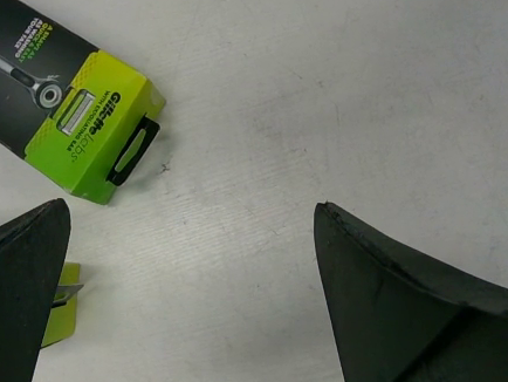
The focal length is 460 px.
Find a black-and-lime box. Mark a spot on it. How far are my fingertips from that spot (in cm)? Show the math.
Where the fingertips would meet: at (192, 209), depth ≈ 14.9 cm
Black-and-lime box: at (74, 110), depth ≈ 32.6 cm
Forward = object depth - fingertip depth = 32.6 - 14.9 = 17.7 cm
Right of the fingertips ≈ -9.0 cm
Down from the fingertips ≈ -4.9 cm
Distance = √(forward² + right² + down²) = √(17.7² + (-9.0)² + (-4.9)²) = 20.5 cm
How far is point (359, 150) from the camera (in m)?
0.340
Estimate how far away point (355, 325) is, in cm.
10.9
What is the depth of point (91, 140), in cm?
31.9
